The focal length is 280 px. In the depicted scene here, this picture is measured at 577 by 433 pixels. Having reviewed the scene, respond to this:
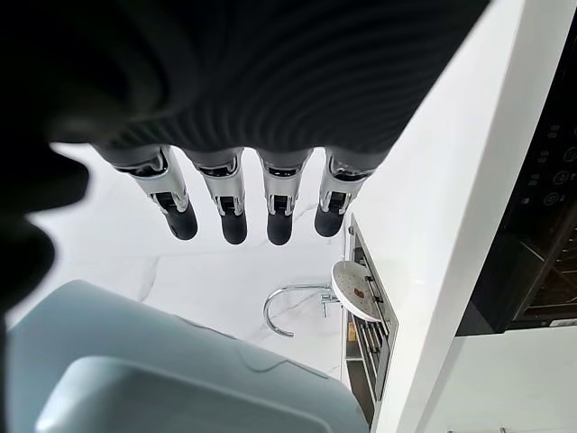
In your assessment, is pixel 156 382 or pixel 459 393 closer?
pixel 156 382

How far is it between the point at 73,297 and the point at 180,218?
3.06 inches

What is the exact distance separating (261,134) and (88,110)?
3.3cm

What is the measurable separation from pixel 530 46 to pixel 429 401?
0.64 meters

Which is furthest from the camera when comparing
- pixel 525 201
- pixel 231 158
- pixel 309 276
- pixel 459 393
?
pixel 309 276

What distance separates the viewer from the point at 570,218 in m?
0.32

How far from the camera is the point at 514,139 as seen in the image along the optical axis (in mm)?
245

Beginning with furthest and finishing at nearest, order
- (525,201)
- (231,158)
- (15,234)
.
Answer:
(525,201) → (231,158) → (15,234)

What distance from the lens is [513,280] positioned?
382mm

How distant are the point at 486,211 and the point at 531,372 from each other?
1.484 ft

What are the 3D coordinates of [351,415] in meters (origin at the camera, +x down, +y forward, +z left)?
(0.109, 0.170, -0.046)

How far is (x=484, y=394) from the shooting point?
58.6 cm

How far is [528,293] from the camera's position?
15.59 inches

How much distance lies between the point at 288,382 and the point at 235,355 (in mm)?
33

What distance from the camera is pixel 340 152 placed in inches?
3.13

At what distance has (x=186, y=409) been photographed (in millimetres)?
139

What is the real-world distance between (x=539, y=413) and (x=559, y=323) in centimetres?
36.6

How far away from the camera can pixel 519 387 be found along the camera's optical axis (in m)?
0.56

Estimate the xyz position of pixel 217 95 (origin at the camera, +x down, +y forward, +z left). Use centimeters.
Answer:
(-2.6, 5.5, 1.1)

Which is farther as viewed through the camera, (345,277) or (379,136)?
(345,277)

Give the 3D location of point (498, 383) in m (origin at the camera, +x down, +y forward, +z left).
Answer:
(0.299, 0.557, -0.440)

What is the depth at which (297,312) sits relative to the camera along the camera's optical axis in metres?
1.10

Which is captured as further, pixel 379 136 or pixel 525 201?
pixel 525 201
